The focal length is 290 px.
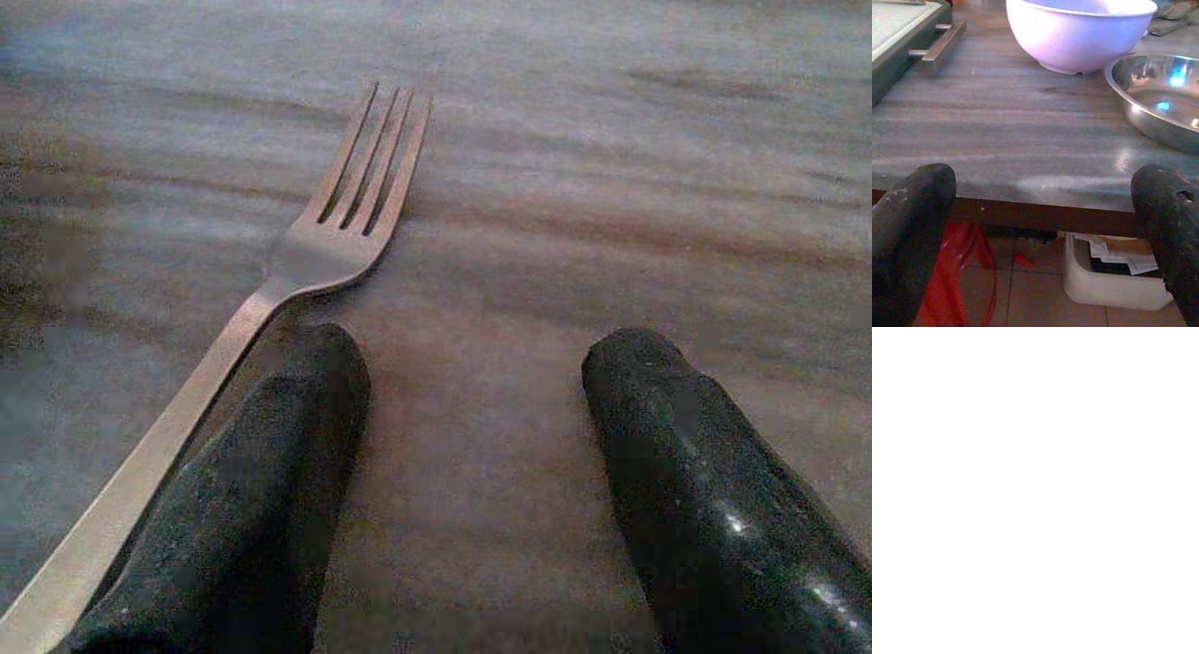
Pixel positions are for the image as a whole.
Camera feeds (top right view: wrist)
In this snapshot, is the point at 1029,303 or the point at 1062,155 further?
the point at 1029,303

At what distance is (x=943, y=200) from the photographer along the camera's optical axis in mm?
89

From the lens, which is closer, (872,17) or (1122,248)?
(872,17)

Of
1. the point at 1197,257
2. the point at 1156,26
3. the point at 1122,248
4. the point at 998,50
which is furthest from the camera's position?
the point at 1122,248

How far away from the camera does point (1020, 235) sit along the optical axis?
3.057 ft

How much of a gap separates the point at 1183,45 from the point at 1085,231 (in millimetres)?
328

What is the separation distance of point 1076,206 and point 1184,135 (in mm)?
78

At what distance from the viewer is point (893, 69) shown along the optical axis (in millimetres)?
228

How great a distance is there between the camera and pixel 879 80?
20.7 cm

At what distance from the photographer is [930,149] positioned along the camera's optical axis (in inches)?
7.00

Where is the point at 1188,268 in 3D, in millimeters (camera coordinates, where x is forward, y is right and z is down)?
(70, 38, 26)

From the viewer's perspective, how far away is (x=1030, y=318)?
780 millimetres

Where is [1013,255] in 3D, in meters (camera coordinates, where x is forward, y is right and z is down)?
(0.895, -0.069, 0.293)

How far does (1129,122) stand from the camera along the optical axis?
0.209 meters

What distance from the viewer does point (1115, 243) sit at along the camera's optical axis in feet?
2.248

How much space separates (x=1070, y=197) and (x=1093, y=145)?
0.151 feet

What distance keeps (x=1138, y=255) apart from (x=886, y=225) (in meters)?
0.711
